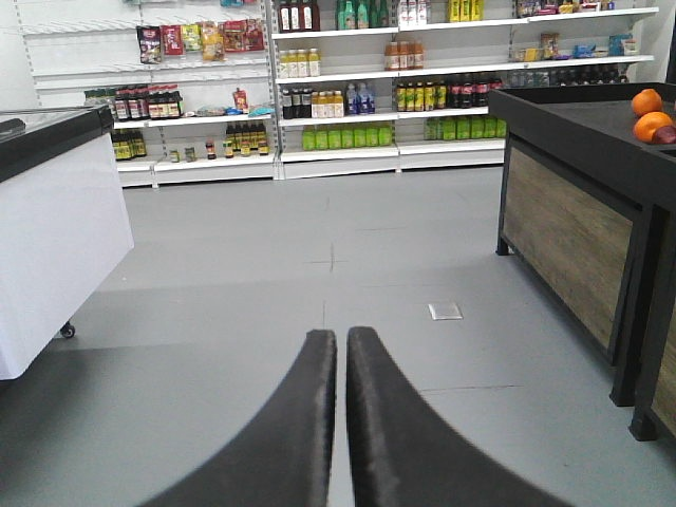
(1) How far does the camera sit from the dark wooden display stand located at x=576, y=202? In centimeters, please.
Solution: 163.5 centimeters.
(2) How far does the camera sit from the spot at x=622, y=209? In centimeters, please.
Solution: 134.4 centimeters.
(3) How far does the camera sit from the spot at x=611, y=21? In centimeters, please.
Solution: 394.1 centimeters.
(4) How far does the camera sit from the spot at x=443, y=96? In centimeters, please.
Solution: 391.8 centimeters.
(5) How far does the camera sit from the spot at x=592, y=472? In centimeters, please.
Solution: 126.1 centimeters.
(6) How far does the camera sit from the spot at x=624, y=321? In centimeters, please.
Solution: 138.7 centimeters.
